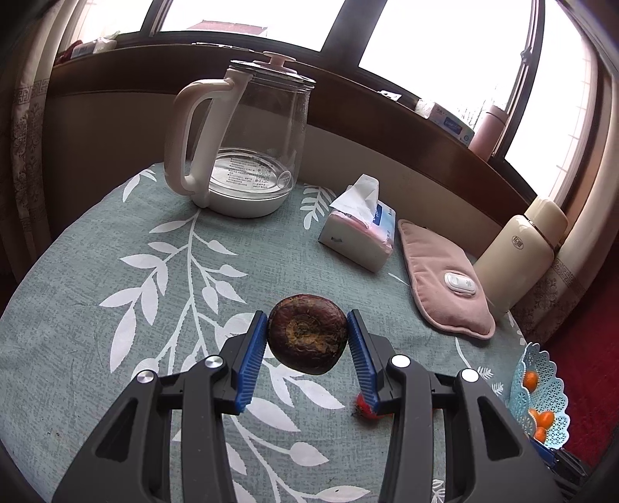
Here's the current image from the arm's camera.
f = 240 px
Prompt: Would an on-camera flash light the dark brown round fruit @ (308, 334) less strongly than the tissue pack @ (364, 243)?
Response: No.

Prompt: When painting this scene from back to front, would the tissue pack be painted after the dark brown round fruit @ (308, 334)?
Response: No.

